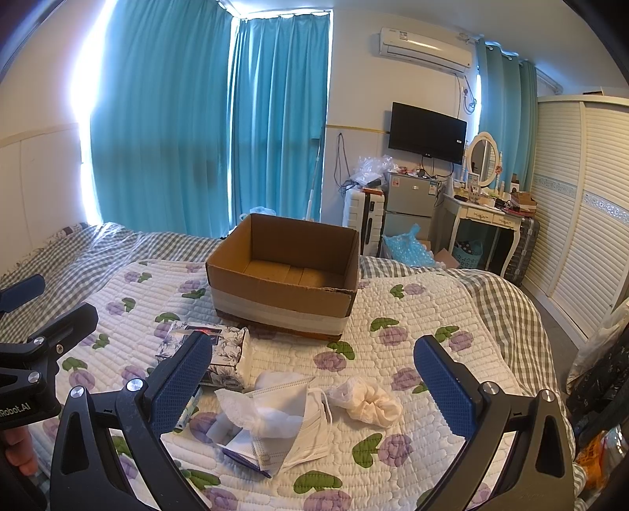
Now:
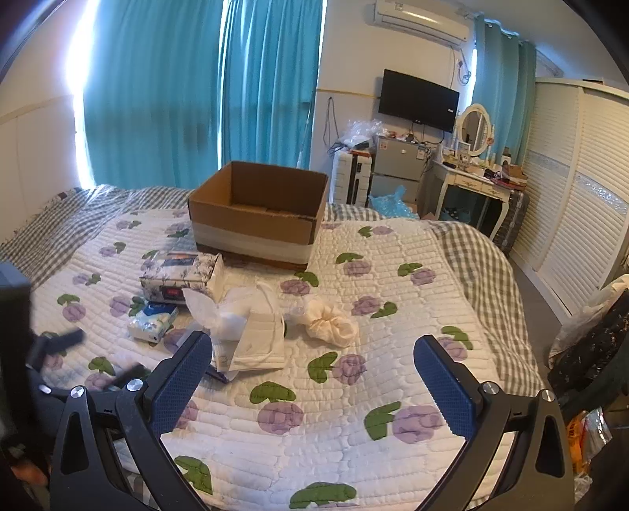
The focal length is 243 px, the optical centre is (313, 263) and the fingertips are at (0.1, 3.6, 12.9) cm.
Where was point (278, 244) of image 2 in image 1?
[312, 317]
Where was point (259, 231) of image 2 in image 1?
[291, 305]
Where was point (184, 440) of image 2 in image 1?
out of view
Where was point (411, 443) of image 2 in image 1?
out of view
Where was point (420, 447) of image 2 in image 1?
out of view
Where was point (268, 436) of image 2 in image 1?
out of view
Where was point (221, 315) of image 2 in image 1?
[260, 412]
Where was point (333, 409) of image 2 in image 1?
[382, 493]
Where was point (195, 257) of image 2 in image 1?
[218, 334]
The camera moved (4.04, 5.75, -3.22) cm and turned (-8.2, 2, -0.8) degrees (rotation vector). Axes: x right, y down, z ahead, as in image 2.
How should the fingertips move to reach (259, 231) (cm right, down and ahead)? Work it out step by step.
In image 1: (291, 305)
Lens distortion: small
Corrected for the turn = (291, 305) rotated by (8.2, -2, 0.8) degrees = (282, 270)
Parallax in y = 270 - 231 = 39 px
Pixels from centre = 270 - 263 = 7 px
Depth = (focal length × move down - pixels from centre × move ahead) / parallax = (243 × 5.75 - 7 × (-3.22)) / 39 = (1397.25 - (-22.54)) / 39 = 1419.79 / 39 = 36.4 cm
Right of the camera ≈ -8.3 cm
Down from the camera ≈ -4.9 cm
Offset = (right, down, depth) - fingertips = (-8.3, -4.9, 36.4) - (0.1, 3.6, 12.9) = (-8.4, -8.5, 23.5) cm
Between the fingers? no
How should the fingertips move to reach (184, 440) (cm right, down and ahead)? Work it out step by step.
In image 1: out of view, so can't triangulate
Estimated depth ≈ 17.2 cm
Right of the camera ≈ -13.3 cm
Down from the camera ≈ 18.1 cm
Offset = (right, down, depth) - fingertips = (-13.3, 18.1, 17.2) - (0.1, 3.6, 12.9) = (-13.4, 14.5, 4.3) cm
Between the fingers? no
